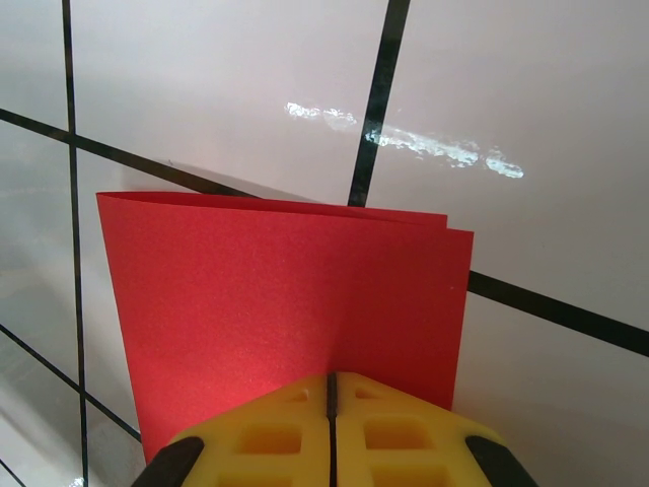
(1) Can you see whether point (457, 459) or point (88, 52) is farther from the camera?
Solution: point (88, 52)
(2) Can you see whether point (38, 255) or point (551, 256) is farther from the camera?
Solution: point (38, 255)
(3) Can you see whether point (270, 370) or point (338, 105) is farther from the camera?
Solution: point (270, 370)
